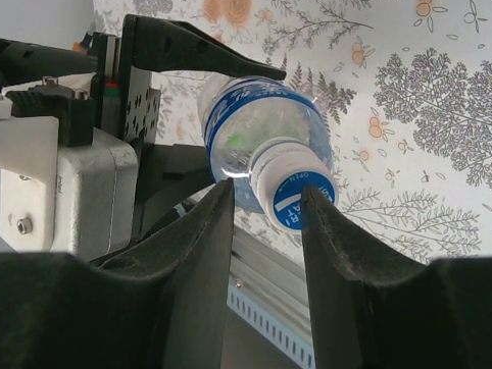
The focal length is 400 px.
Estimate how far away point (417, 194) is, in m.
0.30
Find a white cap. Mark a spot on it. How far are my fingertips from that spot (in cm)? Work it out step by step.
Where the fingertips would meet: at (266, 190), depth ≈ 14.9 cm
White cap: at (286, 166), depth ≈ 15.7 cm
Forward = object depth − fingertip depth = 15.7 − 14.9 = 0.8 cm
Right of the fingertips ≈ 0.8 cm
Down from the fingertips ≈ -0.8 cm
Total distance = √(forward² + right² + down²) = √(0.8² + 0.8² + (-0.8)²) = 1.4 cm
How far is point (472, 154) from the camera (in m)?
0.27
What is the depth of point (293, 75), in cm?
36.9
